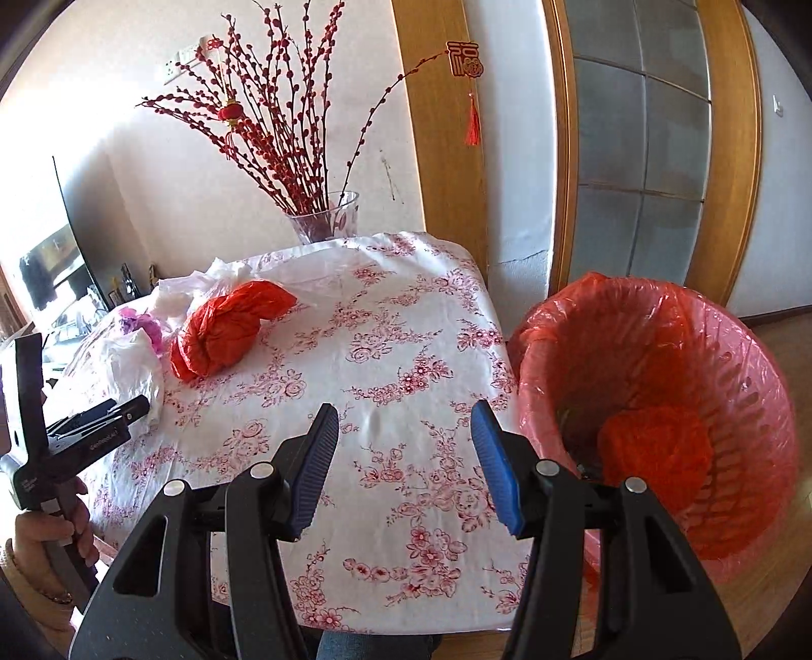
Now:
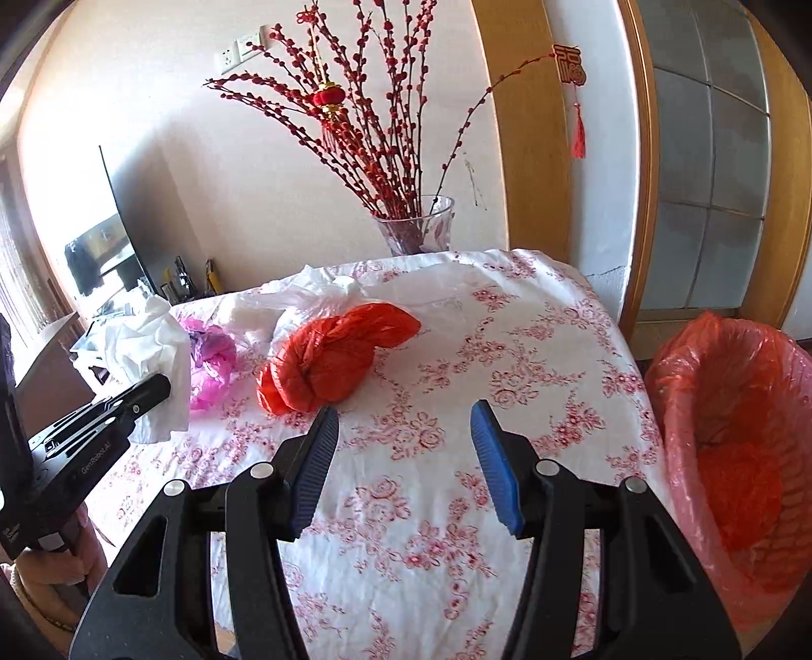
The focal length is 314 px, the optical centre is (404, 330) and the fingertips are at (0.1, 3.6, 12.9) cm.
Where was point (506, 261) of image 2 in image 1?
[388, 242]
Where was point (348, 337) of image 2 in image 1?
[234, 310]
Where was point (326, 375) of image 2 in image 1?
[217, 342]
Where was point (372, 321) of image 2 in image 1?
[253, 295]
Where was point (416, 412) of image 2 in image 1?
[286, 369]
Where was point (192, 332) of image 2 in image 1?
[126, 318]
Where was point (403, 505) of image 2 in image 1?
[265, 442]
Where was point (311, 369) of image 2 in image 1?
[206, 337]
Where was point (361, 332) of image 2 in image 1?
[245, 305]
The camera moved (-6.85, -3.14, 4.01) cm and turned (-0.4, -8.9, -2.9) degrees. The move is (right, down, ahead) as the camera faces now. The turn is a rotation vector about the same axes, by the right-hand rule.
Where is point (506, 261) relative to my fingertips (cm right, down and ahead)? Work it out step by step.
In image 1: (388, 242)
Lens distortion: too large to triangulate
Estimated depth ≈ 32.5 cm
Right of the camera ≈ 11.1 cm
Down from the camera ≈ -7.5 cm
Offset = (right, down, depth) − fingertips = (11.1, -7.5, 32.5) − (0.1, 3.6, 12.9) = (11.0, -11.1, 19.6) cm
Would closing now pinch that exact spot? no
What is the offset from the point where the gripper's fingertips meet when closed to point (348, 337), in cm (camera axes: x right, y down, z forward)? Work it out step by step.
In image 1: (234, 310)
Lens distortion: too large to triangulate
Estimated depth ≈ 23.0 cm
Right of the camera = (x − centre x) × depth ÷ focal length = (348 − 404) × 23.0 ÷ 314 = -4.1 cm
Down from the camera = (y − centre y) × depth ÷ focal length = (337 − 330) × 23.0 ÷ 314 = 0.5 cm
Offset = (right, down, depth) − fingertips = (-4.1, 0.5, 23.0) − (0.1, 3.6, 12.9) = (-4.2, -3.1, 10.1) cm
Would closing now pinch that exact spot? no
